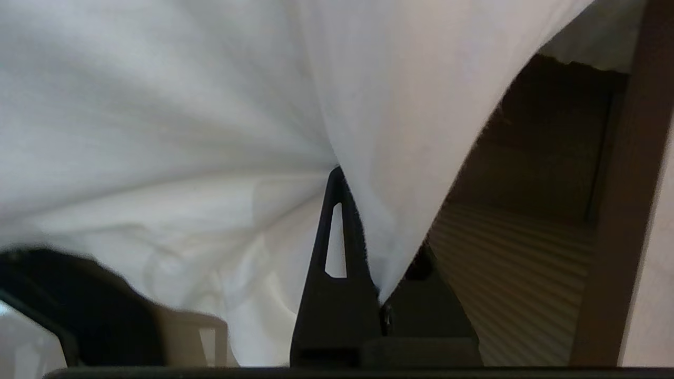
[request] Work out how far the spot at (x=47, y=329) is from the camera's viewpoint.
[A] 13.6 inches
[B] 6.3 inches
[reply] [A] 13.6 inches
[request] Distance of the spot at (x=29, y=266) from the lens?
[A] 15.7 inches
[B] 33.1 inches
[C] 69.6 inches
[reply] [A] 15.7 inches
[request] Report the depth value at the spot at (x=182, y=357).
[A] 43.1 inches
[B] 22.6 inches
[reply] [B] 22.6 inches
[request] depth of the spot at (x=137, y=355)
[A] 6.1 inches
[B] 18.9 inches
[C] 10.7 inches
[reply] [B] 18.9 inches
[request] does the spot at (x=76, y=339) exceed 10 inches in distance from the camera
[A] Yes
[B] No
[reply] [A] Yes
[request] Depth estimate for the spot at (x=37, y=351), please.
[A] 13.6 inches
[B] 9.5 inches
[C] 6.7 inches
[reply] [A] 13.6 inches
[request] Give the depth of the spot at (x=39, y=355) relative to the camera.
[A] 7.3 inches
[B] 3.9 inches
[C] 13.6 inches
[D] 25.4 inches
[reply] [C] 13.6 inches
